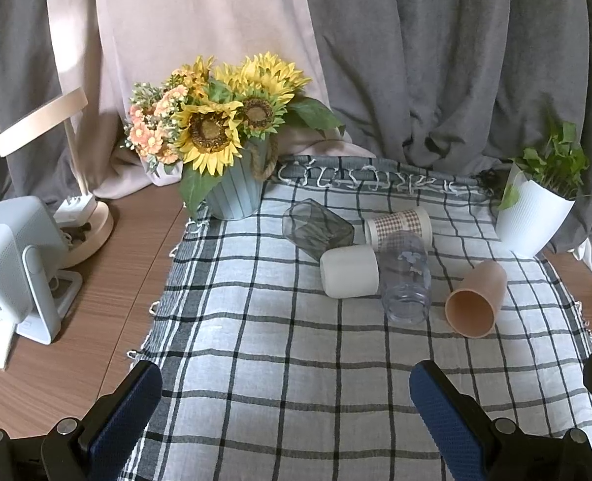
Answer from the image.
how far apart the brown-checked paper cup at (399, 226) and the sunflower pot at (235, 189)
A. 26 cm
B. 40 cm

A

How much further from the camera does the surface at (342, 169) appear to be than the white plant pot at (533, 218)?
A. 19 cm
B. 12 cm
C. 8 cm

A

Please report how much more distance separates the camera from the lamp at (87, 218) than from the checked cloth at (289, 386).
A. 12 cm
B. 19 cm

B

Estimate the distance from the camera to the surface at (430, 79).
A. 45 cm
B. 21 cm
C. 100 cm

A

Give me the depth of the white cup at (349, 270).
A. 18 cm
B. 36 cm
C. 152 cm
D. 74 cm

B

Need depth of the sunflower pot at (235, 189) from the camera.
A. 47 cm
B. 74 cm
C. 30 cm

A

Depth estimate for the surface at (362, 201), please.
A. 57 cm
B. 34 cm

A

